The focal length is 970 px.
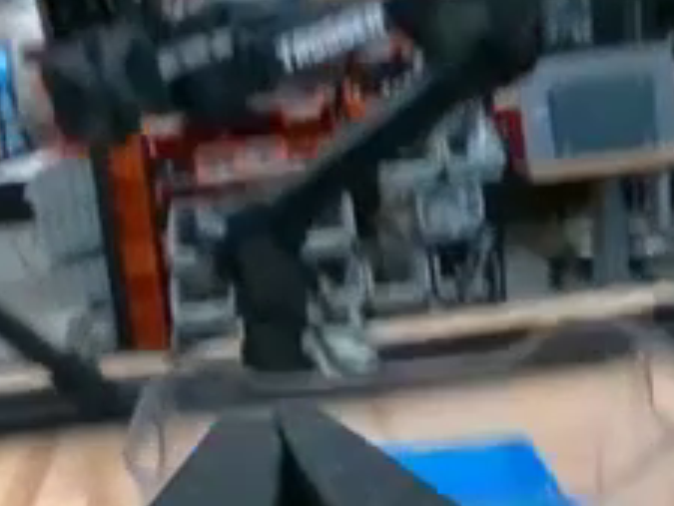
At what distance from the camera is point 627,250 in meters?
2.73

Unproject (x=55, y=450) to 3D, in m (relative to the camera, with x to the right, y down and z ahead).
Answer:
(-0.209, 0.147, 0.700)

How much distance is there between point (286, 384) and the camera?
74.7 centimetres

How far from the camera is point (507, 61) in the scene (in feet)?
2.65

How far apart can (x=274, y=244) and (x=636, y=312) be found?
31.8cm

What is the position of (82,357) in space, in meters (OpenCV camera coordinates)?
(-0.200, 0.082, 0.744)

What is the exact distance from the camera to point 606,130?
2330 mm

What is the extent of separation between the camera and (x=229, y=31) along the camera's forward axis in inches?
24.27

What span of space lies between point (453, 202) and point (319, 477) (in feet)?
7.31

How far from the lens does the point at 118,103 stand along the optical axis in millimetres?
552

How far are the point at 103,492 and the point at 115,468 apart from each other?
0.04 metres

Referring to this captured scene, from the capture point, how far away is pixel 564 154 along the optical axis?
92.03 inches

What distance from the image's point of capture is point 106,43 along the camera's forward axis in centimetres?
58.6

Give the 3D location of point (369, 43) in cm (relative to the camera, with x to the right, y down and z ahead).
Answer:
(2.2, -16.5, 78.9)

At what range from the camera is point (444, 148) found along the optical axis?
2.30 m
